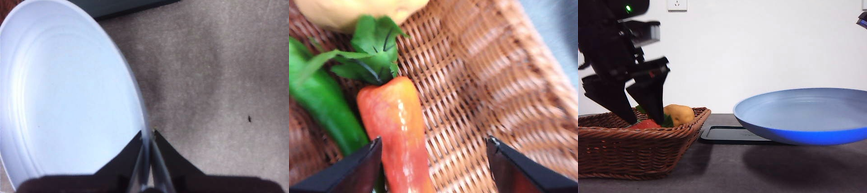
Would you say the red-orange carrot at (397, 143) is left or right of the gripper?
left

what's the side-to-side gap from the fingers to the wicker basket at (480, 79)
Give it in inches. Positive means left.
-1.5

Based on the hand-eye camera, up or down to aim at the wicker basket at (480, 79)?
up

